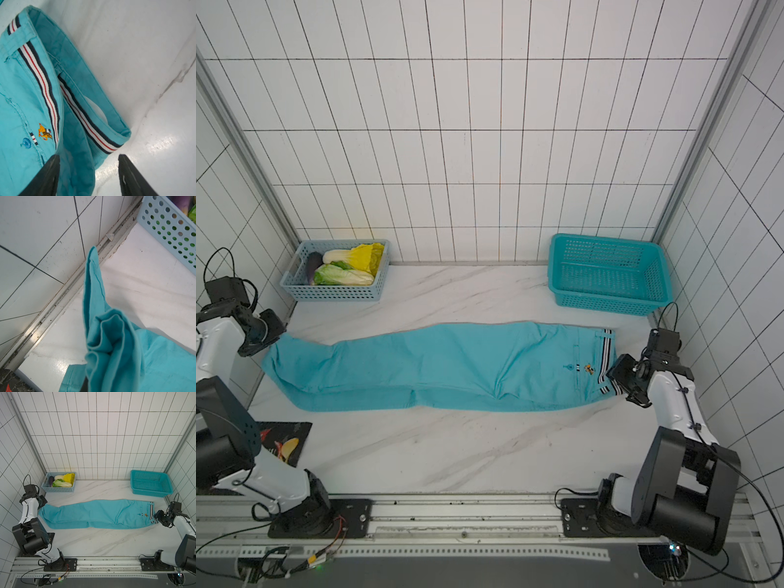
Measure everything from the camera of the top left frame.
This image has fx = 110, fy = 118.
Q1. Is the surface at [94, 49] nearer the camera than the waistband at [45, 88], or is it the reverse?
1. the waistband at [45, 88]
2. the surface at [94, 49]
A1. 1

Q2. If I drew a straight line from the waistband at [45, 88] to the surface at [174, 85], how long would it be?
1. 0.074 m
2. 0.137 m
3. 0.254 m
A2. 2

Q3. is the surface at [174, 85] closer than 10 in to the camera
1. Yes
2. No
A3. 1

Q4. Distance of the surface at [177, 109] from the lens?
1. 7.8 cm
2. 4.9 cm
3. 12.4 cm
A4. 3

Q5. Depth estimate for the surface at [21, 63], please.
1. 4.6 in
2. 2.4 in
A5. 1

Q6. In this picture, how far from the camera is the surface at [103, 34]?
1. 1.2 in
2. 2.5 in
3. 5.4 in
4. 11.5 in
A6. 3

